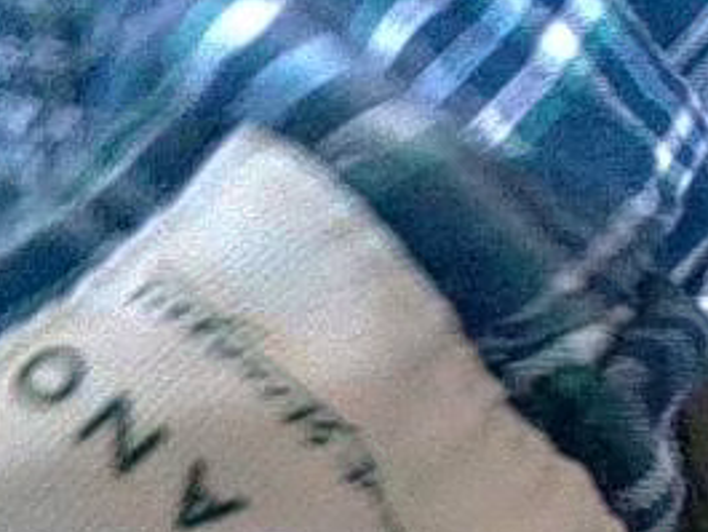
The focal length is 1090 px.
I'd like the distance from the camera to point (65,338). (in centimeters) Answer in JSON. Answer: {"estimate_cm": 6.2}
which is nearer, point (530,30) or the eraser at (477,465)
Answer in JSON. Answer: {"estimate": null}
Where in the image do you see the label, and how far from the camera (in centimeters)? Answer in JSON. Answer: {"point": [255, 517], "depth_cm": 6.1}
